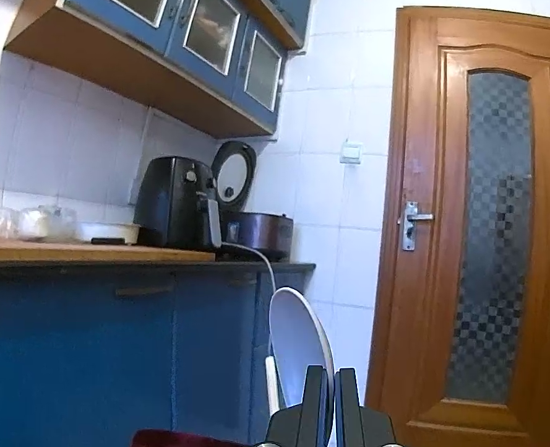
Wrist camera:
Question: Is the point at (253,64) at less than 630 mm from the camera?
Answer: no

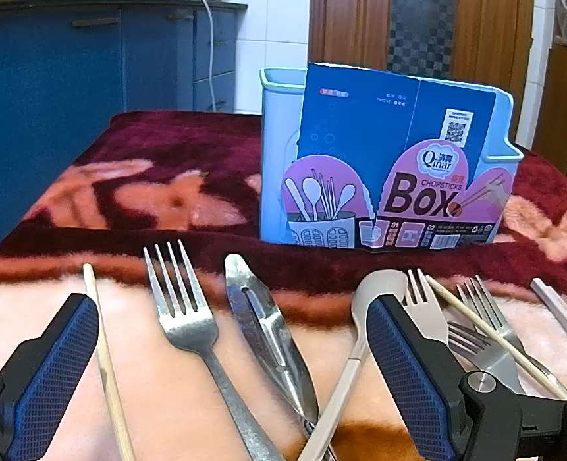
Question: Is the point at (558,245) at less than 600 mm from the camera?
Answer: yes

